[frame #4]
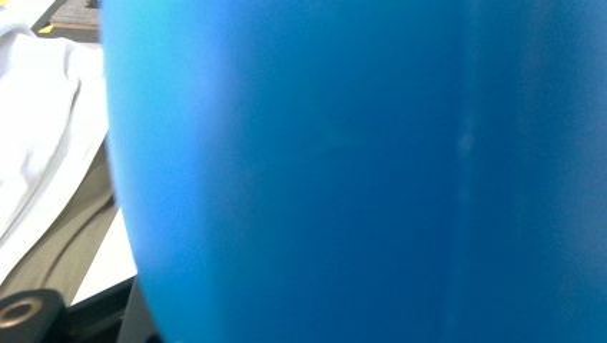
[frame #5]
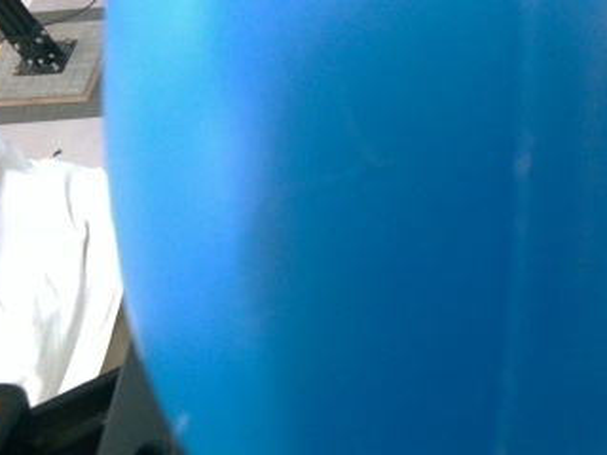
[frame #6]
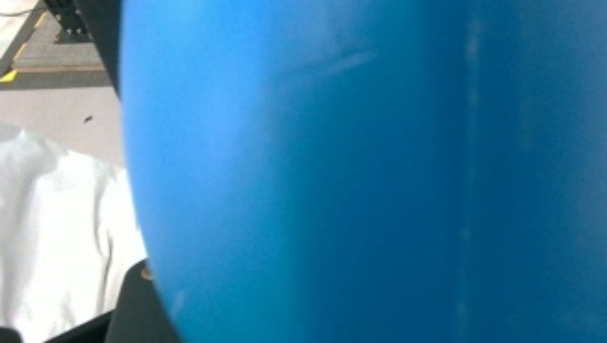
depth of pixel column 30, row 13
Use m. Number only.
1.612
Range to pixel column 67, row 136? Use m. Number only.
1.252
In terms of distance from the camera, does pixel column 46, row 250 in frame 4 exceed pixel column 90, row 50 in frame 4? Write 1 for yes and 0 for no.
0
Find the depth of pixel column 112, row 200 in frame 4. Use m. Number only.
0.347
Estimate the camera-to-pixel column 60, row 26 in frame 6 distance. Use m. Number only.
1.513
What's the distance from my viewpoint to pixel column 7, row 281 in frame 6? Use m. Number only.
0.327
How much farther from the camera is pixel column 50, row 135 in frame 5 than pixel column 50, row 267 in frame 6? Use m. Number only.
0.958
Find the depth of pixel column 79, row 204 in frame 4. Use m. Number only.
0.318
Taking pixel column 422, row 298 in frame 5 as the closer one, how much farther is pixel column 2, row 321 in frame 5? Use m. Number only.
0.270
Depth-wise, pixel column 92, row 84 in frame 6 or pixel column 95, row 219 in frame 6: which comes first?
pixel column 95, row 219 in frame 6
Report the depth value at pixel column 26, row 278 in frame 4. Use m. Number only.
0.259
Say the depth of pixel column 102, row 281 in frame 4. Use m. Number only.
0.173
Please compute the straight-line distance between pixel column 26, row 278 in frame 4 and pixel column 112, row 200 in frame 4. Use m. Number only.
0.106
